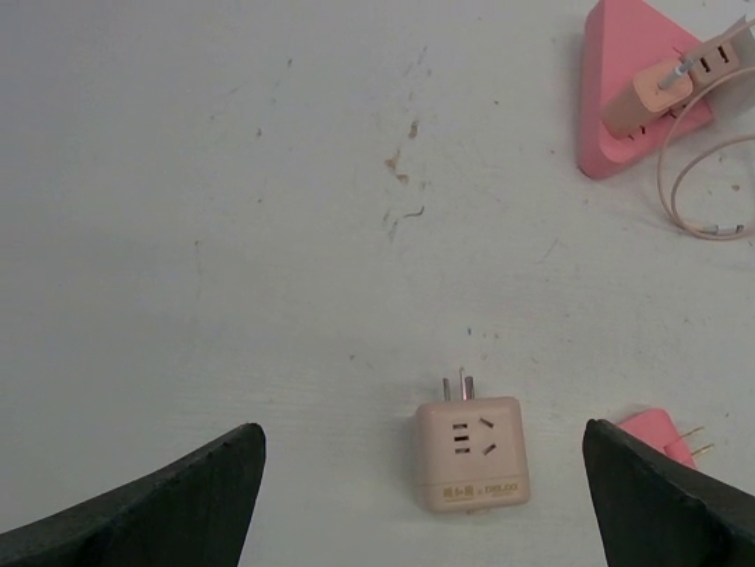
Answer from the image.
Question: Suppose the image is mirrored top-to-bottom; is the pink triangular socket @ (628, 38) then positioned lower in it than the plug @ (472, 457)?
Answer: yes

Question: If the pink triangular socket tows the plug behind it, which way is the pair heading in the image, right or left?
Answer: right

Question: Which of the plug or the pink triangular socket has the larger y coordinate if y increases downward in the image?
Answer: the plug

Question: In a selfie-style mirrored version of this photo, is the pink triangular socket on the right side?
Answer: no

